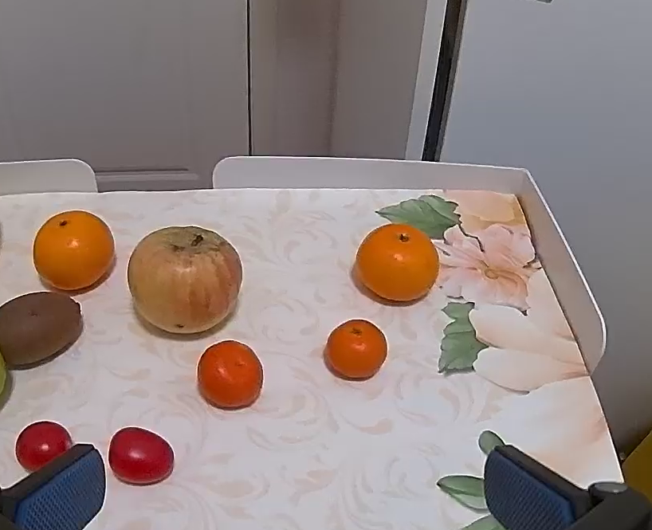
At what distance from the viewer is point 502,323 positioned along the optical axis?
1.364 ft

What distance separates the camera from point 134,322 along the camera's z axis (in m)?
0.392

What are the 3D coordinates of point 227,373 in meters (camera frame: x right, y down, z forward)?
(-0.056, 0.062, 0.332)

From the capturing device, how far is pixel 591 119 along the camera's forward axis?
56.1cm

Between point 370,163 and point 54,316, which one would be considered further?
point 370,163

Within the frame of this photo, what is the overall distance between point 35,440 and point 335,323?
0.691ft

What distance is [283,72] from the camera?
1.339 metres

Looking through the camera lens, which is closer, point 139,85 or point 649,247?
point 649,247

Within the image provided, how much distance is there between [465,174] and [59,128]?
121.8cm

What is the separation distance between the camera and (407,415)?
1.152 feet

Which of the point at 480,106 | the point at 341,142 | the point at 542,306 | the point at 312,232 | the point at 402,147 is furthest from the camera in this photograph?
the point at 341,142

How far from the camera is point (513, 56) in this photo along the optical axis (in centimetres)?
51.5

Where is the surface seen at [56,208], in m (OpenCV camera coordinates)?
(-0.233, -0.052, 0.480)

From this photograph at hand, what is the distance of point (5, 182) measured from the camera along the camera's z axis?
479 millimetres

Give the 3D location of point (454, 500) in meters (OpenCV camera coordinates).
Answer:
(0.073, 0.129, 0.308)

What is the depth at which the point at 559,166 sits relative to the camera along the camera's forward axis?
0.601m

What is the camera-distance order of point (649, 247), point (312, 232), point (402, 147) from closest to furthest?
point (312, 232)
point (402, 147)
point (649, 247)

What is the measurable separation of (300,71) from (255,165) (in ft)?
3.041

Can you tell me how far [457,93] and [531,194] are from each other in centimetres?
12.4

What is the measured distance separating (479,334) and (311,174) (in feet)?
0.648

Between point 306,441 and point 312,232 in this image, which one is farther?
point 312,232

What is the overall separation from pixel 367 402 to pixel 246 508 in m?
0.102

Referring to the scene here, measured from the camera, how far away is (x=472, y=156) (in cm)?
58.7
